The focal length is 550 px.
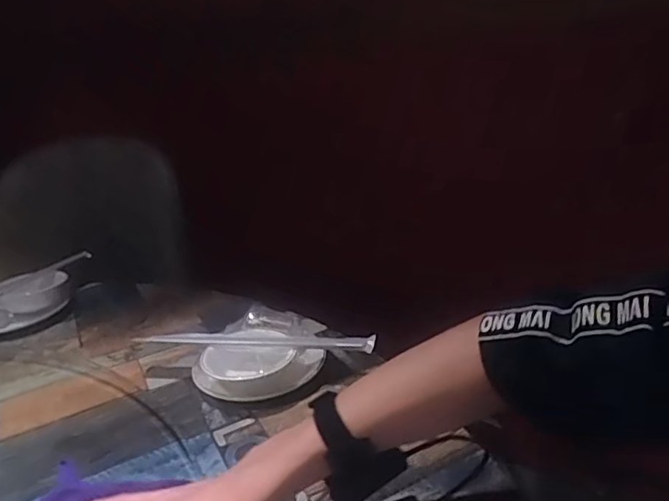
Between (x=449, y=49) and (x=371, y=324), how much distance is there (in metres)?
0.47

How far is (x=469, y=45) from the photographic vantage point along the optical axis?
292mm

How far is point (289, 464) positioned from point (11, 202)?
3.059 ft

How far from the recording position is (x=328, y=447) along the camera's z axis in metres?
0.41

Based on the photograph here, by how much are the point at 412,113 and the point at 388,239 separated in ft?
0.70

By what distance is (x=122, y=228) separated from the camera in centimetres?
108.4

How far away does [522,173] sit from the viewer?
0.47 meters

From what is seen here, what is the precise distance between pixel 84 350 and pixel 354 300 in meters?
0.41

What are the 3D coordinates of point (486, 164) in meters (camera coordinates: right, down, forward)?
(0.127, -0.071, 0.452)

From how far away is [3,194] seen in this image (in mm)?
1073

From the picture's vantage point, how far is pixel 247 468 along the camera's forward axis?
43.2 cm

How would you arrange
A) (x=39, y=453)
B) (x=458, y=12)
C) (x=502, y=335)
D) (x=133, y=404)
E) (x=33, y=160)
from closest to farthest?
(x=458, y=12) < (x=502, y=335) < (x=39, y=453) < (x=133, y=404) < (x=33, y=160)

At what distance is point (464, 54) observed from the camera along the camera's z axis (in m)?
0.30

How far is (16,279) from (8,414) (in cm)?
32.6

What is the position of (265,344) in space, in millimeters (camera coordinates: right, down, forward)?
(-84, 116, 675)

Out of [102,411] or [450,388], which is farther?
[102,411]

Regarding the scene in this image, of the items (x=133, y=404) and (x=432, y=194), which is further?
(x=133, y=404)

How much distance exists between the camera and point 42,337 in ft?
2.79

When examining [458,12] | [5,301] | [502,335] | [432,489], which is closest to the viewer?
[458,12]

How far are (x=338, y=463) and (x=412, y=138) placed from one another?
0.26 metres

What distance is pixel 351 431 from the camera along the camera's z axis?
40.6 cm

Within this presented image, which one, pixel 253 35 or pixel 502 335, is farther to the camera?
pixel 253 35

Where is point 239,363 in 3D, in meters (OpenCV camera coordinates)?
(-0.117, 0.140, 0.678)
